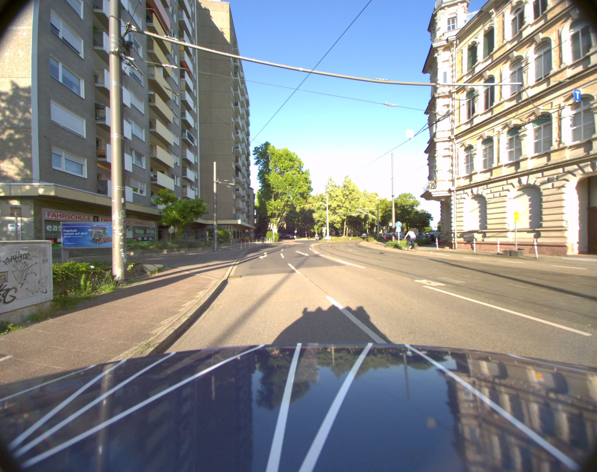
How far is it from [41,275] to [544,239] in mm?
20295

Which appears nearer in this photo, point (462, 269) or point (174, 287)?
point (174, 287)

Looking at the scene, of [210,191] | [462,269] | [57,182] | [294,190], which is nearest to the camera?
[462,269]

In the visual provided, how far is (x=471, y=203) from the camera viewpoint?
1617cm

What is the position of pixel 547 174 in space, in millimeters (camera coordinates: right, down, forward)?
(13817, -3545, 11683)

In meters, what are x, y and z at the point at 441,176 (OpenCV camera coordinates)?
(11.88, -5.16, 17.57)

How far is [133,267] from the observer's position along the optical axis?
755 cm

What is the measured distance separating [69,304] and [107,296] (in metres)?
0.69

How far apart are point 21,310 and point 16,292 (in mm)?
325

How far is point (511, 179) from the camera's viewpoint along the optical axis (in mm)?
13358

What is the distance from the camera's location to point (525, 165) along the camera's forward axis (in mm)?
12689

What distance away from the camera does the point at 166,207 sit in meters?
20.8

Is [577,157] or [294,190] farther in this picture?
[294,190]

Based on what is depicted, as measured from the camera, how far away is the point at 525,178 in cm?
1265

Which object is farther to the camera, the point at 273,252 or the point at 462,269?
the point at 273,252

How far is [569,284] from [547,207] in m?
8.31

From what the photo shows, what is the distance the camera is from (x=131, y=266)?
25.3ft

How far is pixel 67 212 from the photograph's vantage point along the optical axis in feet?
44.0

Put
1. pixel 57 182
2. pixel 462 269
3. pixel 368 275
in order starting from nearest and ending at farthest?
pixel 368 275, pixel 462 269, pixel 57 182

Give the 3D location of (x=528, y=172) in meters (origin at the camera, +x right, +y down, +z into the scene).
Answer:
(13.48, -3.88, 12.33)

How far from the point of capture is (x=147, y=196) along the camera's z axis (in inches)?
851

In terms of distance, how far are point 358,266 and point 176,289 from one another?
7897mm

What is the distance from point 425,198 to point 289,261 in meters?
15.1
